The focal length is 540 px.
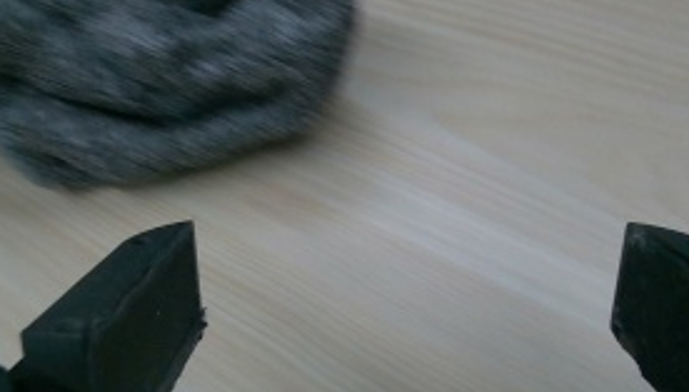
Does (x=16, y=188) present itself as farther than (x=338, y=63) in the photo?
Yes

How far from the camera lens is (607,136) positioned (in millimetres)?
192

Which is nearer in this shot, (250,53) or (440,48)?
(250,53)

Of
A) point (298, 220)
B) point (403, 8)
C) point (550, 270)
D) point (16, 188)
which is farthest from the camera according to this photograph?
point (403, 8)

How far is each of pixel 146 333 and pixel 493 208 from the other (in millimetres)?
132

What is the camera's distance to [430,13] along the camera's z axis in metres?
0.243

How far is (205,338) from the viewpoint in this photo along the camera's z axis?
168mm

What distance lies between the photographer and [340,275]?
0.573ft

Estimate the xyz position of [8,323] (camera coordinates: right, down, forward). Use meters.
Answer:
(-0.112, 0.043, 0.182)

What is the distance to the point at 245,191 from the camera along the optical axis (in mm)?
200

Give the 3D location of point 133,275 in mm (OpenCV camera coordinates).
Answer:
(-30, 11, 76)

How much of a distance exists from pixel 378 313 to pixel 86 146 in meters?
0.120

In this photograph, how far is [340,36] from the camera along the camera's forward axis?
190mm

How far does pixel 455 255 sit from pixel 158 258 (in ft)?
0.368

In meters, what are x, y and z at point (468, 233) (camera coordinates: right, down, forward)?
(0.041, 0.012, 0.177)

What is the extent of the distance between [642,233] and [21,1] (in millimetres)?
197

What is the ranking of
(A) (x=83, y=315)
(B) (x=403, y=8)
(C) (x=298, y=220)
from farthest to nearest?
(B) (x=403, y=8) → (C) (x=298, y=220) → (A) (x=83, y=315)

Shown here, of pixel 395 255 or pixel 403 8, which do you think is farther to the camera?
pixel 403 8

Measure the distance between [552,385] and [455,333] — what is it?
30 mm

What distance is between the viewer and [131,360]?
2.83 inches

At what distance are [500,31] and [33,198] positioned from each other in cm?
20.0

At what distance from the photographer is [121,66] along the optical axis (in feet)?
0.608

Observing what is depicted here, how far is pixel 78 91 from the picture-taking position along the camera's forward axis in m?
0.194
